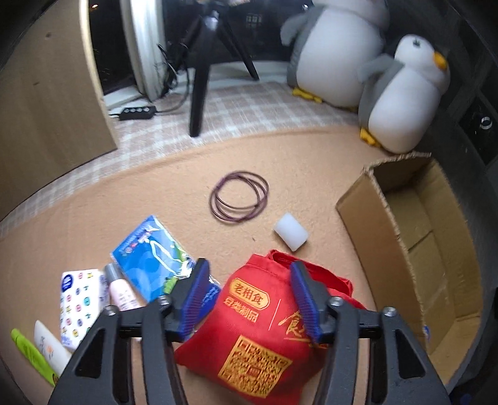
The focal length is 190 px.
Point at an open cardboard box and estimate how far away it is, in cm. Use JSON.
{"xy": [413, 249], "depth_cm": 17.0}
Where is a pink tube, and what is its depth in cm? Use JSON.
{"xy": [121, 292], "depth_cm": 12.0}
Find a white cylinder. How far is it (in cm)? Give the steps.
Location: (291, 235)
Edge pixels: (279, 219), (302, 245)
Size in pixels = √((302 − 279)² + (245 − 219)²) = 35 px
Actual size ≈ 3.0 cm
Distance from the camera = focal length × actual size / size in pixels = 190 × 3.0 / 35 = 16.3 cm
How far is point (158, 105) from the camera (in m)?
0.245
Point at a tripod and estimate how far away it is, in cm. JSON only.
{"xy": [202, 69], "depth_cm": 17.3}
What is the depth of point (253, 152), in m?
0.211
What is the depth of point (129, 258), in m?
0.140
